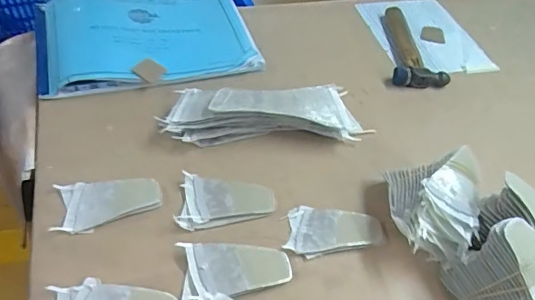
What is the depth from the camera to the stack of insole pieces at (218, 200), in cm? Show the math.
Edges: (179, 185), (276, 203)
Actual span across the line of sight ≈ 10.4 cm
Span in pixels = √((276 - 179)² + (203 - 185)²) = 99 px
Focal length ≈ 480 px
Distance from the camera = focal length · actual span / span in pixels = 480 · 10.4 / 99 = 50.4 cm
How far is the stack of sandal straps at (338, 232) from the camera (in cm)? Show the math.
Edges: (290, 228), (383, 239)
Actual span across the line of sight ≈ 9.7 cm
Span in pixels = √((383 - 290)² + (239 - 228)²) = 94 px
Distance from the camera = focal length · actual span / span in pixels = 480 · 9.7 / 94 = 49.5 cm
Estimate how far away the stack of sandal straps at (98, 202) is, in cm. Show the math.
Edges: (48, 230), (159, 186)
Actual span across the line of sight ≈ 12.3 cm
Span in pixels = √((159 - 48)² + (230 - 186)²) = 119 px
Distance from the camera = focal length · actual span / span in pixels = 480 · 12.3 / 119 = 49.6 cm
